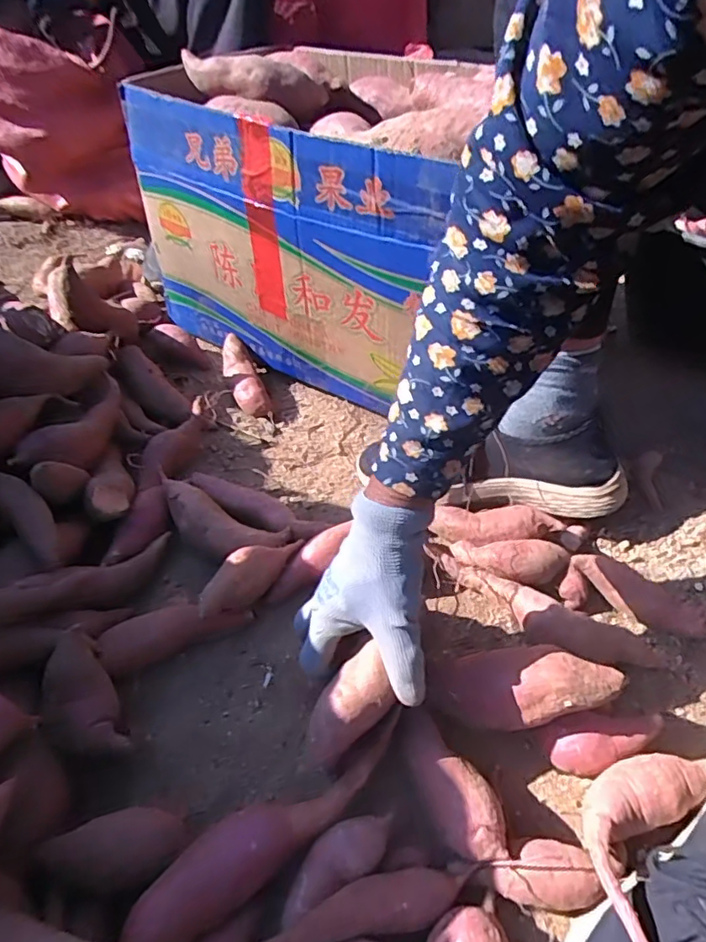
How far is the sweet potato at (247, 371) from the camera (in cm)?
68.6
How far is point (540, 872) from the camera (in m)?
0.33
